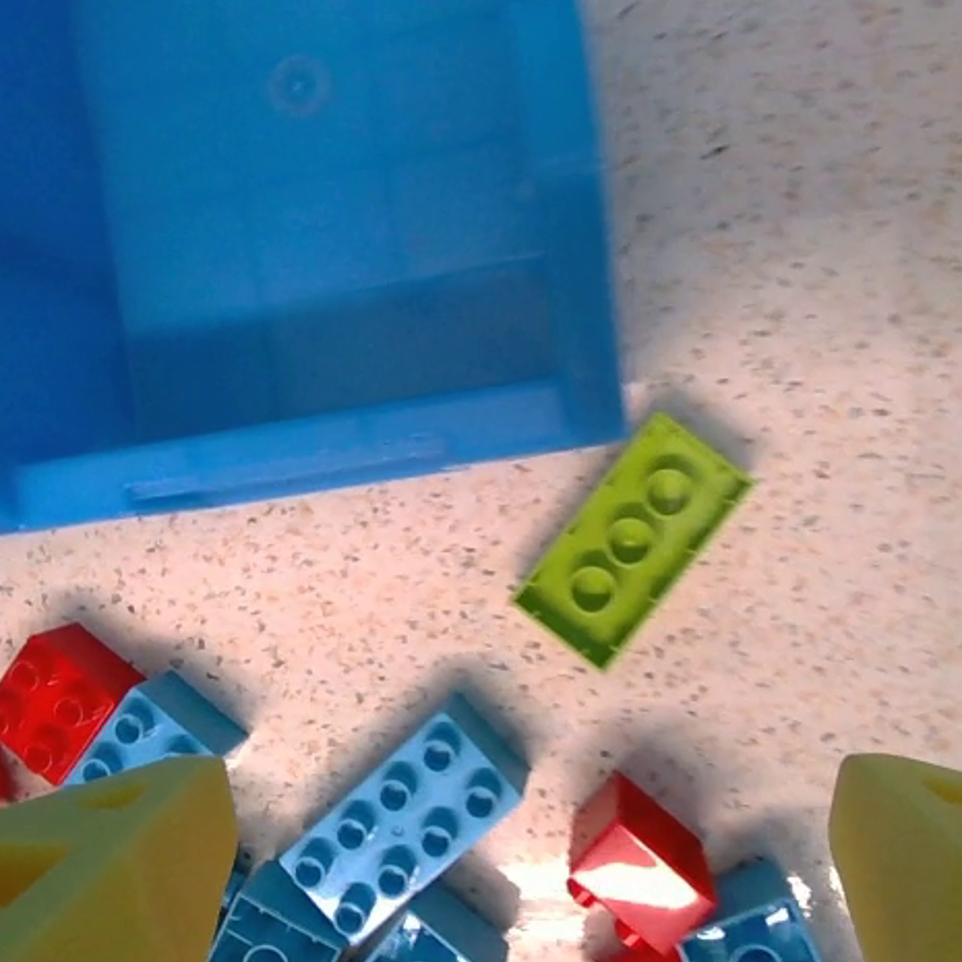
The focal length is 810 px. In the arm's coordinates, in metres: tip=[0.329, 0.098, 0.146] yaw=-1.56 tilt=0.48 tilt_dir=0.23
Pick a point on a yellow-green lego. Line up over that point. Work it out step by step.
Yellow-green lego: pixel (634, 536)
Where the gripper would land: (580, 628)
Error right in the image: about 0.014 m
Error up in the image: about 0.025 m
Image right, in the arm's axes = (cos(yaw), sin(yaw)) = (cos(-1.56), sin(-1.56)) = (0.011, -1.000)
Image up, in the arm's axes = (-sin(yaw), cos(yaw)) = (1.000, 0.011)
Move = error right * image right + error up * image up = 0.014 * (0.011, -1.000) + 0.025 * (1.000, 0.011) = (0.025, -0.014) m
Goal = tip + move = (0.329, 0.098) + (0.025, -0.014) = (0.354, 0.084) m
Length of the move = sqrt(0.025^2 + (-0.014)^2) = 0.029 m
Lined up before the move (within 0.02 m)? 0.029 >= 0.02, so no
